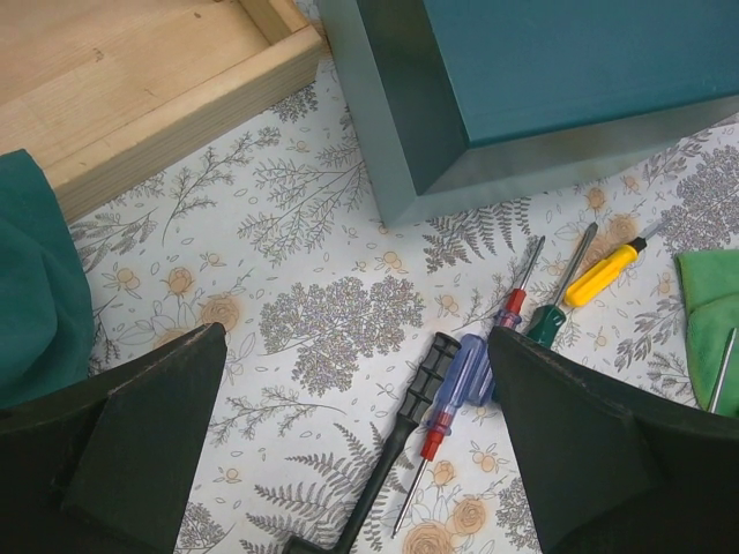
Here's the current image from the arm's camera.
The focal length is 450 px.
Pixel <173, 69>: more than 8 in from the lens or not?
Yep
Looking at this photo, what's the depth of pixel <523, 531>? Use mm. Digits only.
361
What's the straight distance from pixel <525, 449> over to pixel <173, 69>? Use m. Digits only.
0.370
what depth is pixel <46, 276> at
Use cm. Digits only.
25.1
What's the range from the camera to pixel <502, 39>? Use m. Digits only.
0.234
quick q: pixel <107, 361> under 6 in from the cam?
Nope
